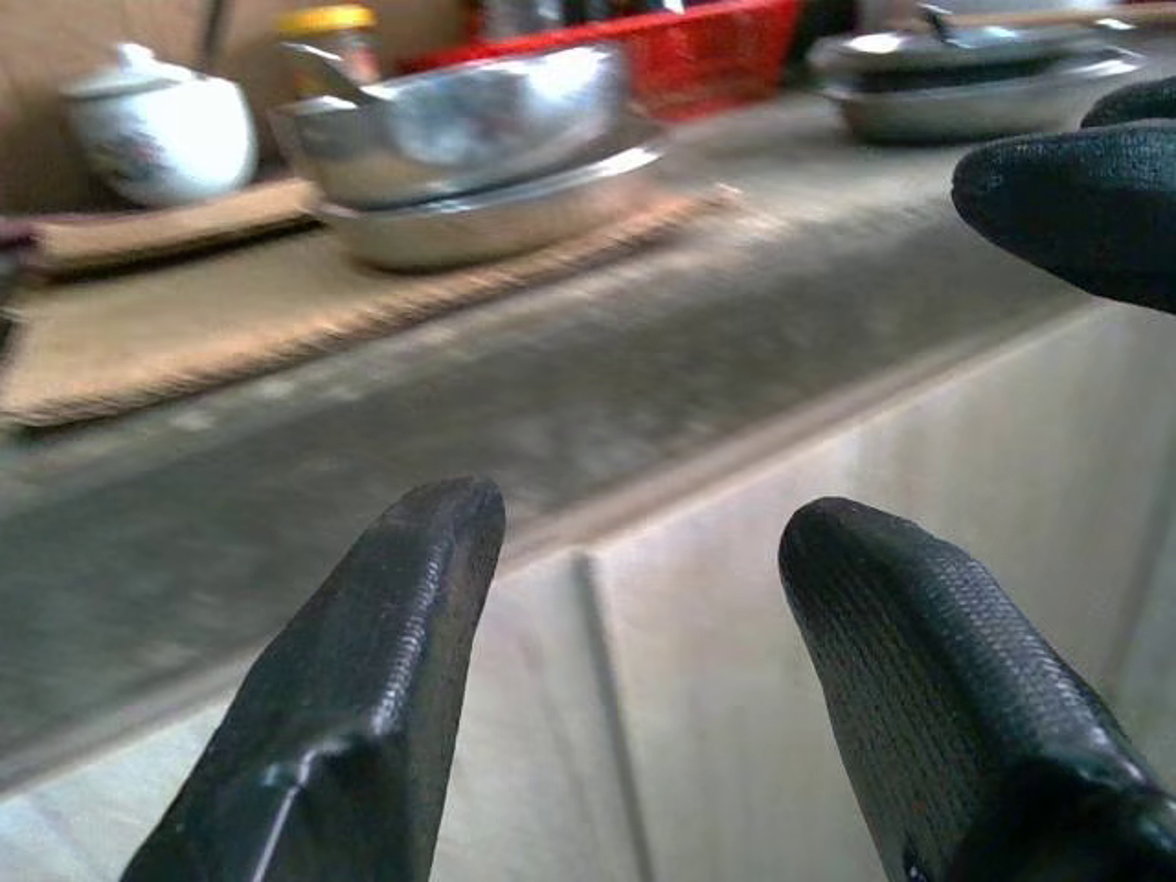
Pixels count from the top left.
Q: Compute the depth of the bowl at pixel (480, 124) in camera coordinates.
1: 28.5 centimetres
2: 48.9 centimetres
A: 1: 28.5 centimetres
Q: Need to know how long the bowl at pixel (480, 124) is before moving on.
1: 9.9 centimetres
2: 13.9 centimetres
A: 2: 13.9 centimetres
